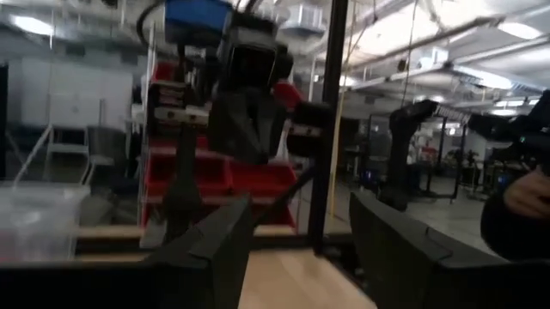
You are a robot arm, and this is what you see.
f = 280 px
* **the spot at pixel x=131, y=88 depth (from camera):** 4.00 metres
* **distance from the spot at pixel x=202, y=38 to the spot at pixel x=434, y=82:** 4.60 metres
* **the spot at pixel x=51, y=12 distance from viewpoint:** 3.81 metres
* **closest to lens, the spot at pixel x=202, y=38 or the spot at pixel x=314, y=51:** The spot at pixel x=202, y=38
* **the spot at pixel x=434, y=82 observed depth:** 5.04 metres
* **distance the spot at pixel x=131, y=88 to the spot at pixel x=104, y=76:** 0.40 metres
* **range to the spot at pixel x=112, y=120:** 3.91 metres
